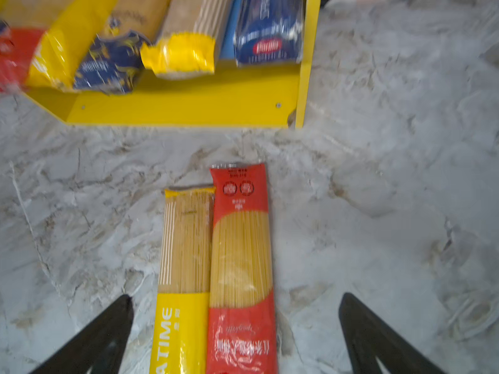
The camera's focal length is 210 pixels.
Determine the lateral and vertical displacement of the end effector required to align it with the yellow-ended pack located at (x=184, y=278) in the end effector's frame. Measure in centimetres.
Left 6.7 centimetres, down 13.8 centimetres
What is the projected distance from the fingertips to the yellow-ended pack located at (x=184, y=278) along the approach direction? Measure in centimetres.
~13.4 centimetres
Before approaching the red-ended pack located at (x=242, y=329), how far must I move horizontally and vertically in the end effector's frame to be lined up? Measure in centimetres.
Right 0.8 centimetres, down 15.7 centimetres
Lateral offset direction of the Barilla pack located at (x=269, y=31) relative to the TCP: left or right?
Right
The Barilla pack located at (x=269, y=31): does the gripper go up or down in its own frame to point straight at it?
Up
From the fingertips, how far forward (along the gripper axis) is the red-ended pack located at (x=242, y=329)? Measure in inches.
~3.3 inches
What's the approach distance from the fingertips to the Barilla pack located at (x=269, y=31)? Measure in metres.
~0.165 metres
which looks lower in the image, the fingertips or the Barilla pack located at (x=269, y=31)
The fingertips
